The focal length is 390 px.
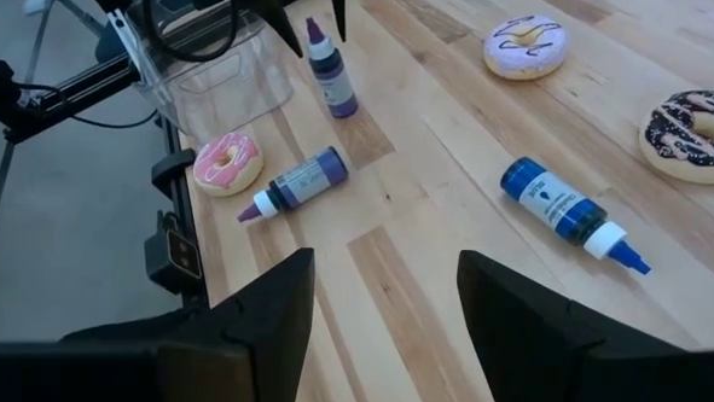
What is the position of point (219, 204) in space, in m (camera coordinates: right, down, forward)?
(-0.156, 0.004, 0.440)

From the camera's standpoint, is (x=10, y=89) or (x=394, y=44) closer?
(x=394, y=44)

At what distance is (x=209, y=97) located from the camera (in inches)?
17.88

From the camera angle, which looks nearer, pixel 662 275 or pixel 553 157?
pixel 662 275

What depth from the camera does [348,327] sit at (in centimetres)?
32.2

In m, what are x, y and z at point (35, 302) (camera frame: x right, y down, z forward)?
(-1.415, 0.447, 1.682)

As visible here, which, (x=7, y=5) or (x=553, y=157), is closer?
(x=553, y=157)

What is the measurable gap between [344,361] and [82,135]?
273.6cm

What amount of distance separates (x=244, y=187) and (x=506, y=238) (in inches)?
10.83

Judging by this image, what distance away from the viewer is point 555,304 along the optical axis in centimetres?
7.3

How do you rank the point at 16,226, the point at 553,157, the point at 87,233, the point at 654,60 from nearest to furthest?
the point at 553,157
the point at 654,60
the point at 87,233
the point at 16,226

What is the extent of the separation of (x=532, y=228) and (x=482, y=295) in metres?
0.264

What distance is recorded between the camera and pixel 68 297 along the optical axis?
164.4 cm

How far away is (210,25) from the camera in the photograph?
0.634m

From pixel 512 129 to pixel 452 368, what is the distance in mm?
236

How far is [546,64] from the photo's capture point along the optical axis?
0.400 metres

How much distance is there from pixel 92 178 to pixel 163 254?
2173mm

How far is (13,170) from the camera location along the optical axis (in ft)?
7.759

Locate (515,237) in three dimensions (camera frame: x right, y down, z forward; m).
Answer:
(0.132, 0.030, 0.327)

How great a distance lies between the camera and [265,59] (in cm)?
45.0

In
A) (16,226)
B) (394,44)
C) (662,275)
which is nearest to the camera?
(662,275)

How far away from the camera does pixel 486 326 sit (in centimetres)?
8.9

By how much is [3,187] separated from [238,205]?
2729mm
